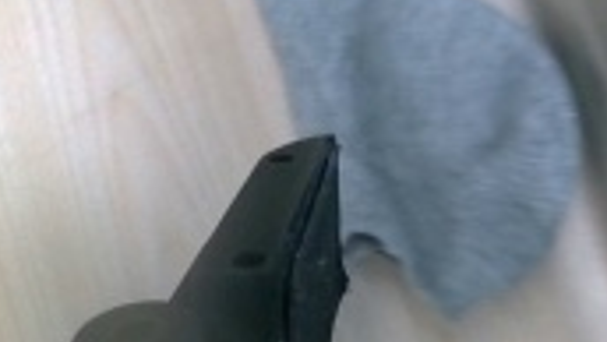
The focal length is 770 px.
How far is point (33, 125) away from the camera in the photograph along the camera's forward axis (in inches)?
9.17

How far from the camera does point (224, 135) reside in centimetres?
21.8

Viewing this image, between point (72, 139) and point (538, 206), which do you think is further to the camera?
point (72, 139)

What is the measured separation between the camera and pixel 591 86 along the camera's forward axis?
190 millimetres

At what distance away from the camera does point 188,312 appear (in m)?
0.073

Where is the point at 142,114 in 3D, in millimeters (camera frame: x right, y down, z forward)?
(-43, -16, 224)

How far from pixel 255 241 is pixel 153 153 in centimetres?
15.0

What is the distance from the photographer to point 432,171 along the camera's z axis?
18.3 cm

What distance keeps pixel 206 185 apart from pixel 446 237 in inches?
2.90

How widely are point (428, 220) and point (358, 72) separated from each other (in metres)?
0.038

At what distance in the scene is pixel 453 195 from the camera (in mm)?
182

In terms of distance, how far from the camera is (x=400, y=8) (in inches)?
7.19

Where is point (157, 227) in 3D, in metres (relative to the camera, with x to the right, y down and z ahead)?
(-0.039, 0.015, 0.223)

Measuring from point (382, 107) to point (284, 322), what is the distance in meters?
0.115

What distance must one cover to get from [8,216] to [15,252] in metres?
0.010

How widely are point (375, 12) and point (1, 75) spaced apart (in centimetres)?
11.5

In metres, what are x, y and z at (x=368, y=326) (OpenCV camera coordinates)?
(0.018, 0.041, 0.207)

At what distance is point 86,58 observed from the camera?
0.229m

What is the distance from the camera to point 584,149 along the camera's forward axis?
190 mm
